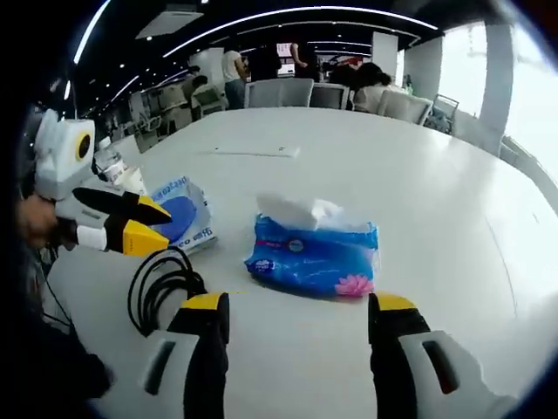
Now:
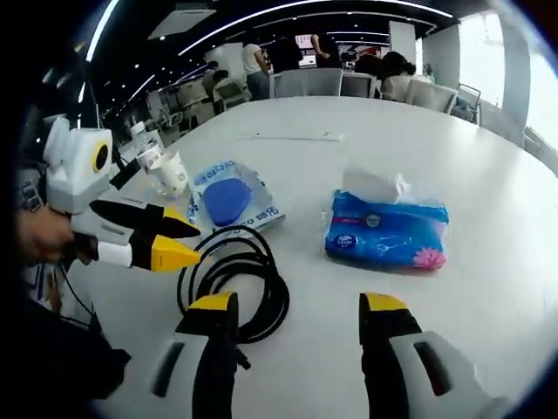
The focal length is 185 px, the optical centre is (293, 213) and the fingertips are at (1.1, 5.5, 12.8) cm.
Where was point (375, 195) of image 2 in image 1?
[293, 221]
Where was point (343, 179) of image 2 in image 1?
[259, 205]
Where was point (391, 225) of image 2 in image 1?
[314, 251]
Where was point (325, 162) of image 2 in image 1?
[272, 180]
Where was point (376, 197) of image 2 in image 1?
[294, 224]
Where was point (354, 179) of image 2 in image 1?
[270, 205]
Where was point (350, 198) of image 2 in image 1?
[271, 223]
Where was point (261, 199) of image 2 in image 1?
[202, 219]
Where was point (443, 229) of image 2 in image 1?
[372, 255]
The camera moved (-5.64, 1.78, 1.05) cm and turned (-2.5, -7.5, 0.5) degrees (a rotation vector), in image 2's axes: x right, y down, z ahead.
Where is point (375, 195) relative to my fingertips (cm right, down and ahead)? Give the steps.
In image 1: (293, 221)
Lens distortion: too large to triangulate
Estimated depth ~ 16.6 cm
Right of the camera ~ 7.9 cm
Down from the camera ~ -1.8 cm
Offset = (right, down, depth) - fingertips = (7.9, -1.8, 16.6) - (1.1, 5.5, 12.8) = (6.8, -7.3, 3.8) cm
Between the fingers? no
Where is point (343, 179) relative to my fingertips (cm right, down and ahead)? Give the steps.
In image 1: (259, 205)
Lens distortion: small
With the camera's turn undone = (259, 205) rotated by (2.5, 7.5, -0.5) degrees = (283, 197)
Shift in x = 283 - 343 = -60 px
Pixels from centre = 283 - 293 = -10 px
Depth = (focal length * move right - pixels from centre * move ahead) / shift = (185 * (-5.64) - (-10) * 1.05) / (-60) = (-1043.4 - (-10.5)) / (-60) = -1032.9 / (-60) = 17.2 cm
Right of the camera ~ 4.8 cm
Down from the camera ~ -3.3 cm
Offset = (right, down, depth) - fingertips = (4.8, -3.3, 17.2) - (1.1, 5.5, 12.8) = (3.7, -8.8, 4.4) cm
Between the fingers? no
